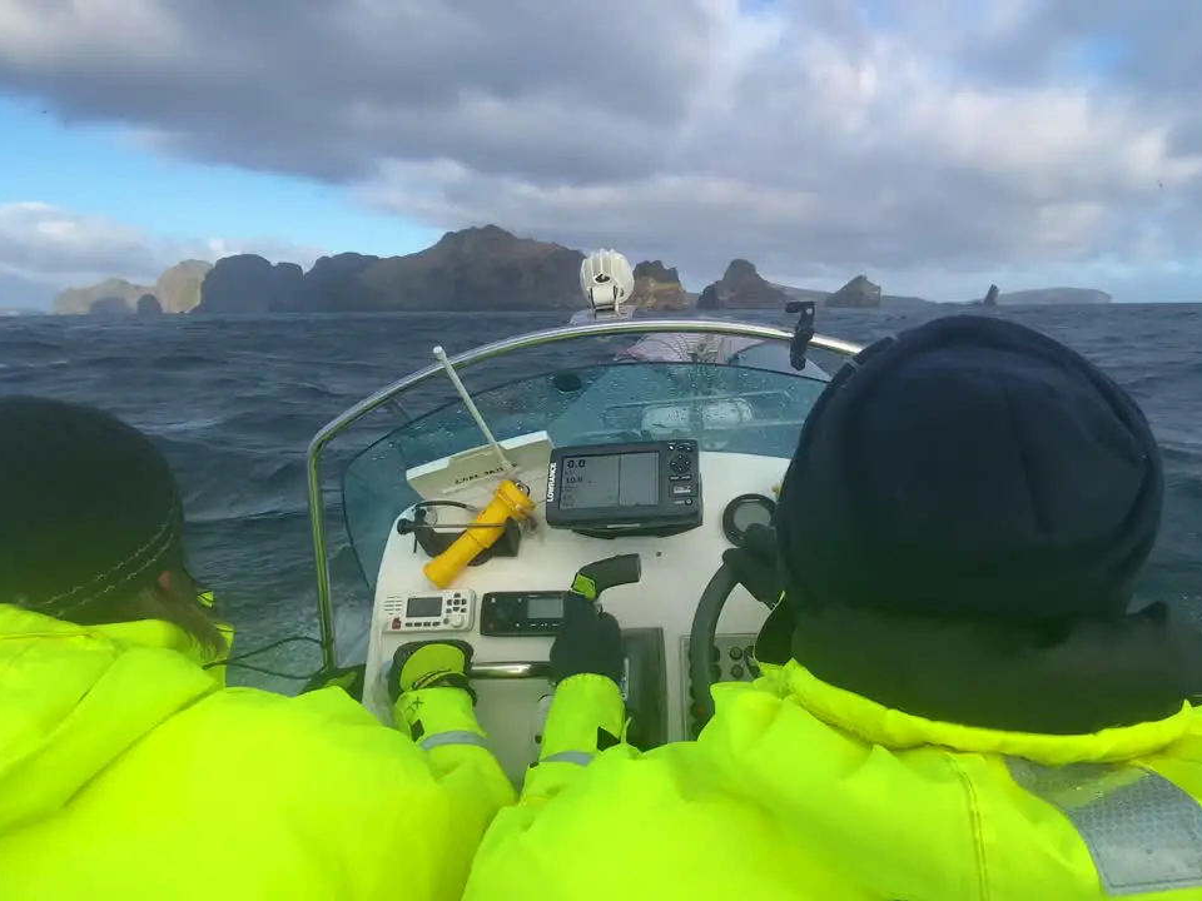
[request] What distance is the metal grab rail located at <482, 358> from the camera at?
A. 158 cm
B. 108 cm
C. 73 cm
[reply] A
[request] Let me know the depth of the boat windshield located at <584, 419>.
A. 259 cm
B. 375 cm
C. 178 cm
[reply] C
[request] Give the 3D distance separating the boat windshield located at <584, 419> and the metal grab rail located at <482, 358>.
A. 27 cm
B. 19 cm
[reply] A
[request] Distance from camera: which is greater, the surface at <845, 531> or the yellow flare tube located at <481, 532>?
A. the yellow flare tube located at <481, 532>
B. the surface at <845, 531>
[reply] A
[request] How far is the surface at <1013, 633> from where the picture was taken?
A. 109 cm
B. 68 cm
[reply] B
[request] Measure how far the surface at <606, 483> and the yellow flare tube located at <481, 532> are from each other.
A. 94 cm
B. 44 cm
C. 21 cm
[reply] C
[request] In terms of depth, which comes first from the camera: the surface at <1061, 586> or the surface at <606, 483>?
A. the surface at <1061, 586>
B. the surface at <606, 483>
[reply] A
